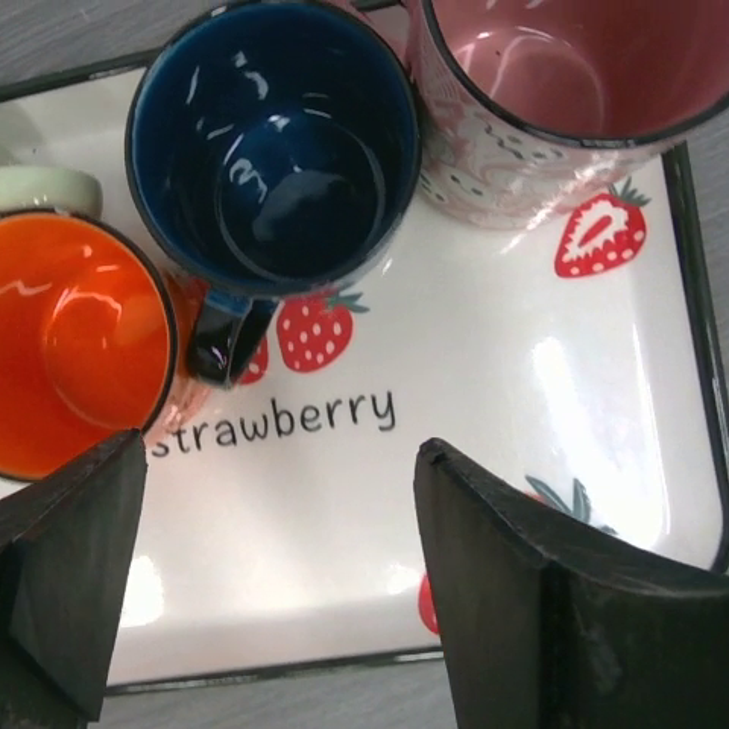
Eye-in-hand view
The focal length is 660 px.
When passing the navy mug at pixel [272, 148] over to the orange mug at pixel [49, 325], does the object travel rightward in the photo?
no
Which side of the gripper, right or left, faces away from the orange mug at pixel [49, 325] in the camera image?
right
A scanner reads this picture one horizontal line at a time, beginning with the top line. Which of the orange mug at pixel [49, 325] or the navy mug at pixel [272, 148] does it reach first?
the navy mug
